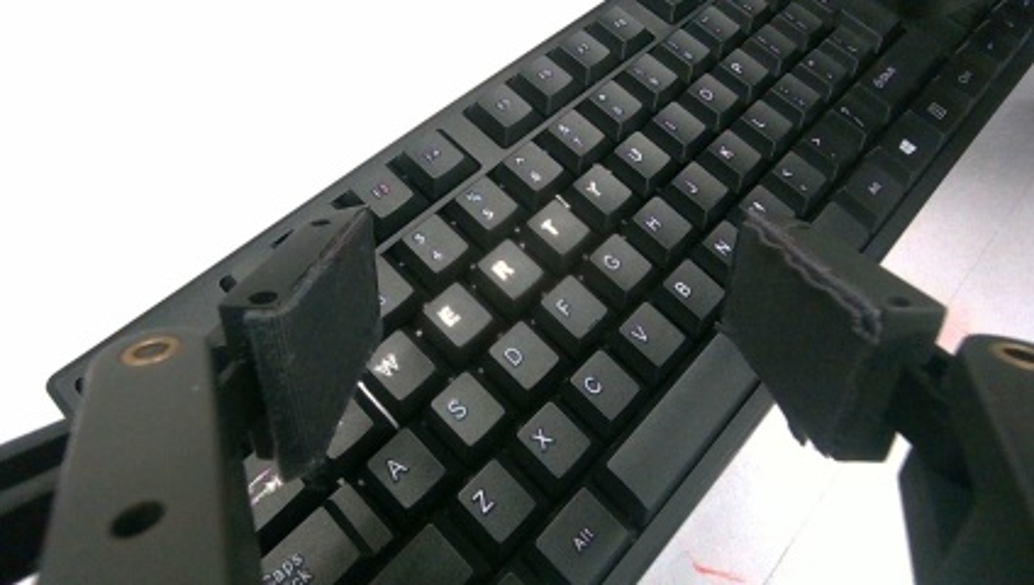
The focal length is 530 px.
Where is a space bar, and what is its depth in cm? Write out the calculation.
Pixel: (652, 461)
Edge pixels: (654, 407), (704, 449)
Span in the image = sqrt((704 - 654)^2 + (449 - 407)^2) = 65 px
Actual span: about 1.6 cm
Distance from the camera = focal length * actual span / span in the image = 530 * 1.6 / 65 = 13.0 cm
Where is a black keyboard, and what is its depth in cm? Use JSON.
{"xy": [562, 403], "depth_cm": 13.1}
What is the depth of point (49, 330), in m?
0.142
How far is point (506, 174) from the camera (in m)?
0.154
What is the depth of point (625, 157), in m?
0.158
